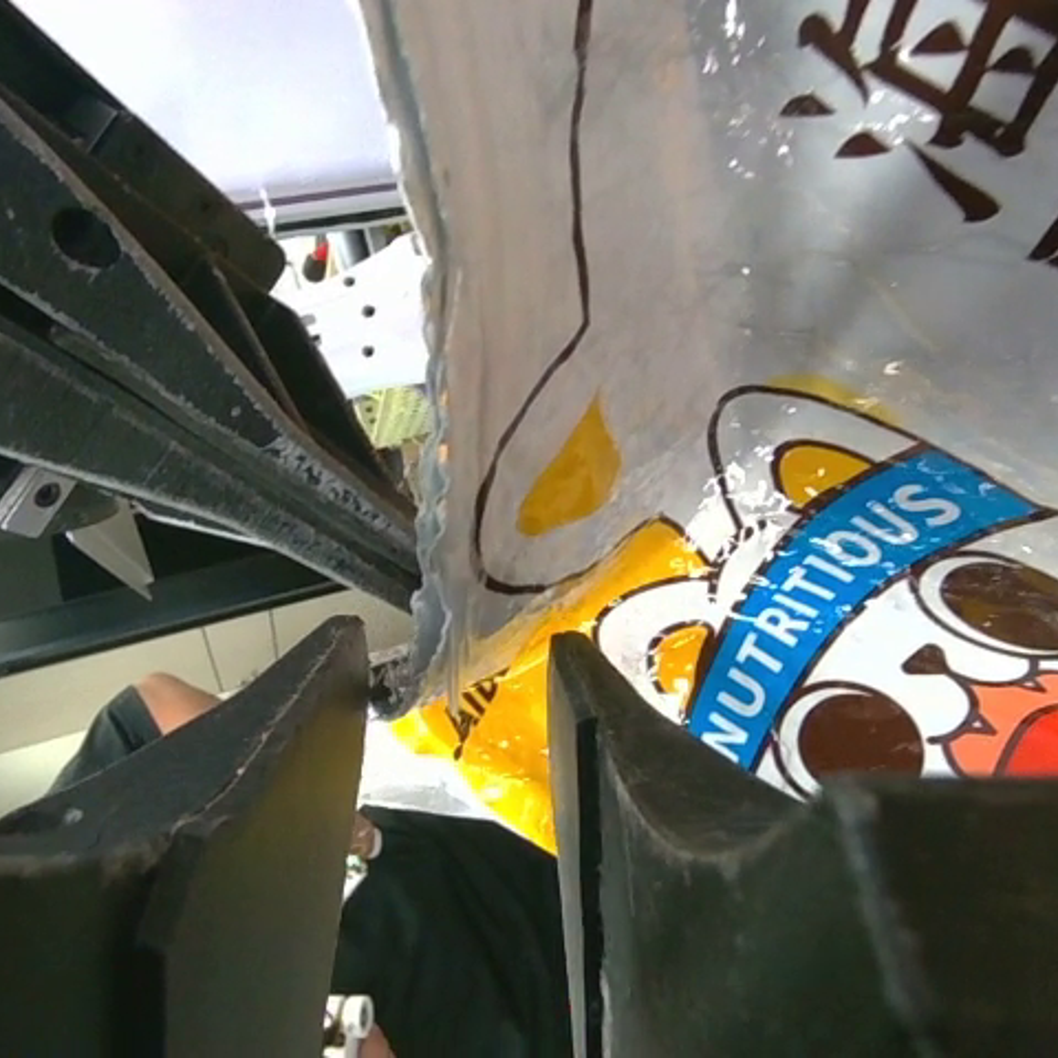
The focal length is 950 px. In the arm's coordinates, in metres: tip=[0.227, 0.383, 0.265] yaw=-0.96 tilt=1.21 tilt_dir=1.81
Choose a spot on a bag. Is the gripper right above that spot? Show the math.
Bag: pixel (933, 285)
Where the gripper would land: (720, 571)
Gap right in the picture ≈ 0.038 m
Gap up in the picture ≈ 0.060 m
Picture right, in the arm's axes = (cos(yaw), sin(yaw)) = (cos(-0.96), sin(-0.96)) = (0.574, -0.819)
Picture up, in the arm's axes = (-sin(yaw), cos(yaw)) = (0.819, 0.574)
Move = gap right × picture right + gap up × picture up = 0.038 × (0.574, -0.819) + 0.060 × (0.819, 0.574) = (0.071, 0.003) m
Goal = tip + move = (0.227, 0.383) + (0.071, 0.003) = (0.298, 0.386) m
Length of the move = √(0.071² + 0.003²) = 0.071 m
Lined up (within 0.02 m)? 0.071 ≥ 0.02, so no
